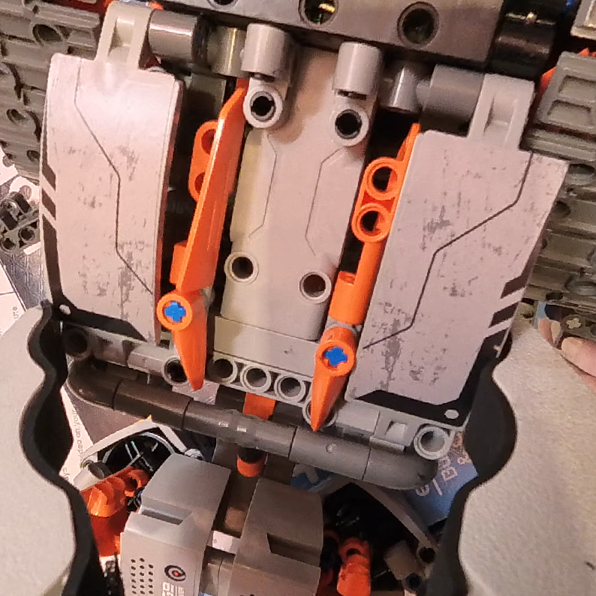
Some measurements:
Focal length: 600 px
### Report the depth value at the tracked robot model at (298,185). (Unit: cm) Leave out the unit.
11.2

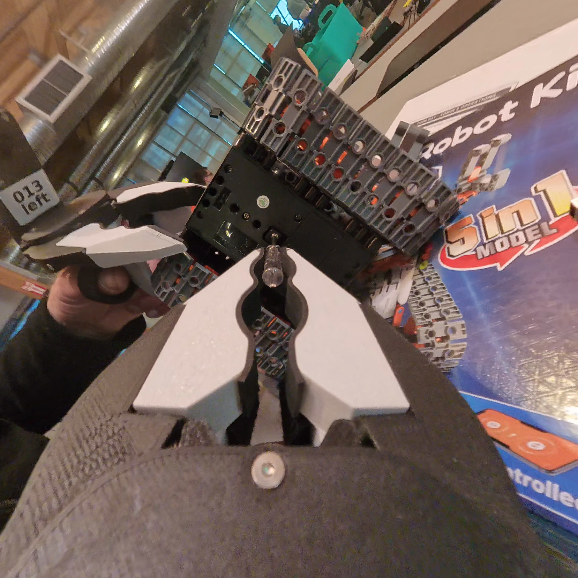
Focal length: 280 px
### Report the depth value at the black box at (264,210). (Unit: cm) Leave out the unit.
15.8

